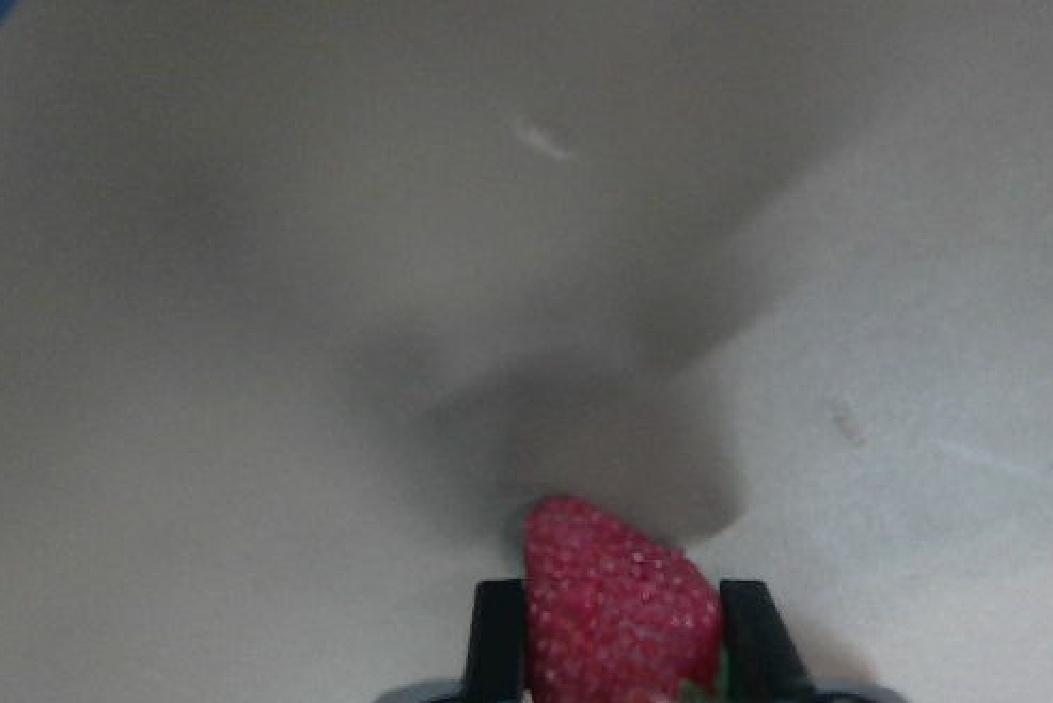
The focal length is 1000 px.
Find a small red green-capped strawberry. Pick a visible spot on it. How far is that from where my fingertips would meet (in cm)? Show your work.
Where the fingertips would meet: at (623, 641), depth ≈ 15.9 cm
Small red green-capped strawberry: at (618, 605), depth ≈ 14.0 cm
Forward = object depth − fingertip depth = 14.0 − 15.9 = -1.9 cm
Right of the fingertips ≈ -0.2 cm
Down from the fingertips ≈ -1.0 cm
Straight-line distance = √(forward² + right² + down²) = √((-1.9)² + (-0.2)² + (-1.0)²) = 2.2 cm
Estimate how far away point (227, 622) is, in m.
0.174
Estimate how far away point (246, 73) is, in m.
0.104
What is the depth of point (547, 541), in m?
0.146
